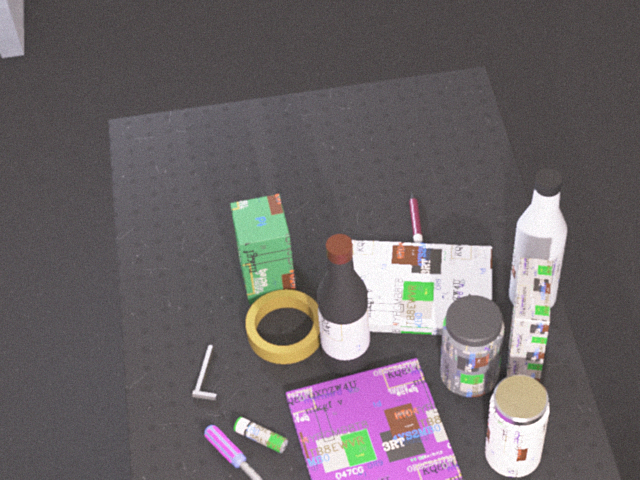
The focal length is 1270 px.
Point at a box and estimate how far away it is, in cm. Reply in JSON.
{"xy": [530, 318], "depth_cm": 140.9}
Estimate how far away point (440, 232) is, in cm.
171.5
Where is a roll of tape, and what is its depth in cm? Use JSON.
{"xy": [276, 303], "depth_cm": 164.2}
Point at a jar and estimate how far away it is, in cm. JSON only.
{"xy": [471, 345], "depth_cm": 146.4}
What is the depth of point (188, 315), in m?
1.652
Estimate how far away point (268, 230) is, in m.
1.568
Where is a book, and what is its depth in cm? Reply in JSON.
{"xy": [419, 282], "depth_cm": 164.8}
